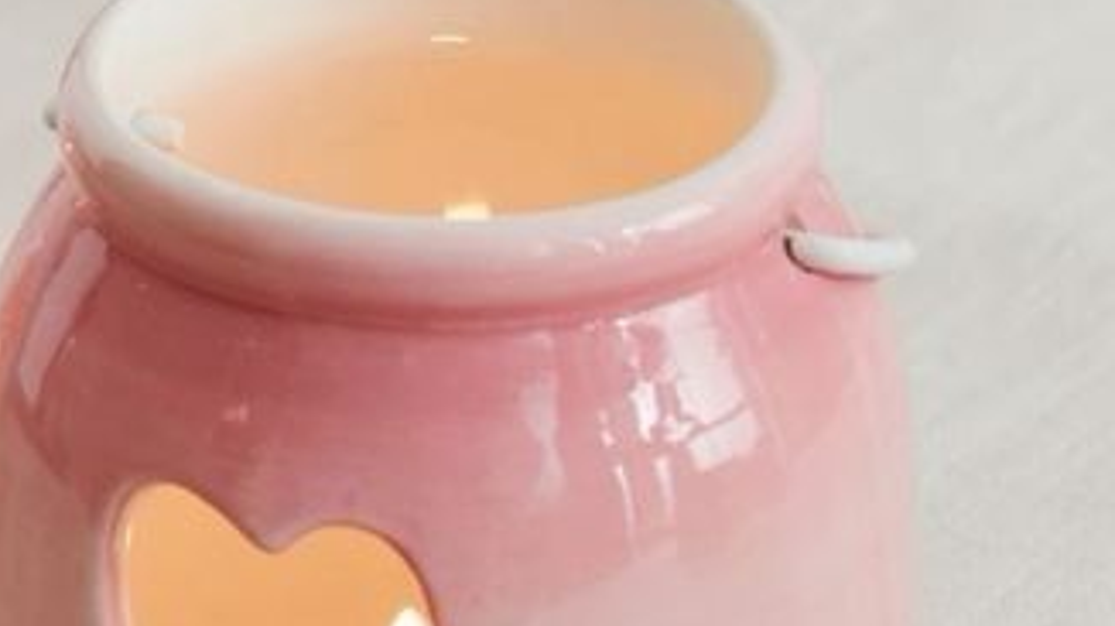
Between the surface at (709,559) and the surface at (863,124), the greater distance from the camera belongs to the surface at (863,124).
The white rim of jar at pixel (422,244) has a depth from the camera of 30.5 in.
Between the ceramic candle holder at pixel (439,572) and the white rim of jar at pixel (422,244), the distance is 1.1 in.
